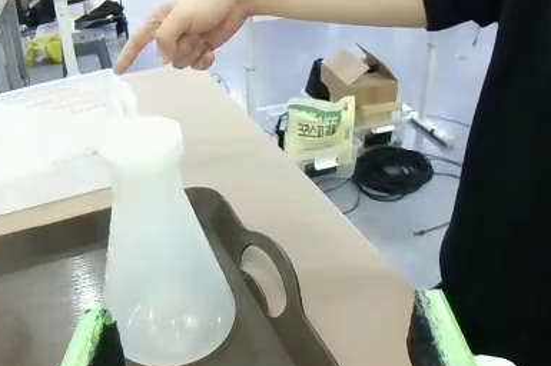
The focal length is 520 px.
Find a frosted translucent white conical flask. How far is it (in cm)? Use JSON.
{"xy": [171, 302], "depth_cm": 33.9}
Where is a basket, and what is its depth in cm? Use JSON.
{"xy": [27, 129], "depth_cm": 58.4}
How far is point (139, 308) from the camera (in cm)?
33.7
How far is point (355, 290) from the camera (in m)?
0.436
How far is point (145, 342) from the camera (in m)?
0.347
